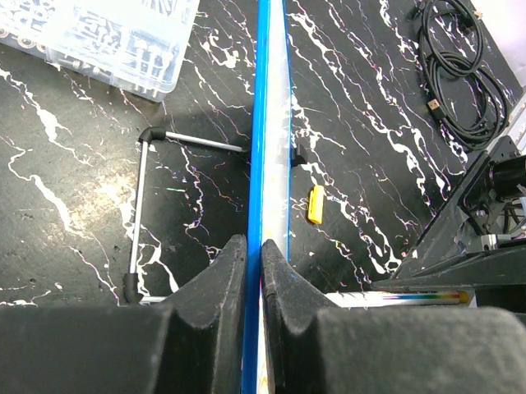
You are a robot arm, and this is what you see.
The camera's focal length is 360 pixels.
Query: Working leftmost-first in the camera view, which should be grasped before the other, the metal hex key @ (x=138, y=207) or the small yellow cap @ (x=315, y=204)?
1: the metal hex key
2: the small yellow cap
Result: 1: the metal hex key
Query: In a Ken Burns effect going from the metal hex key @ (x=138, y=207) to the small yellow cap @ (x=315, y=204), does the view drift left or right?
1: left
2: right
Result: 2: right
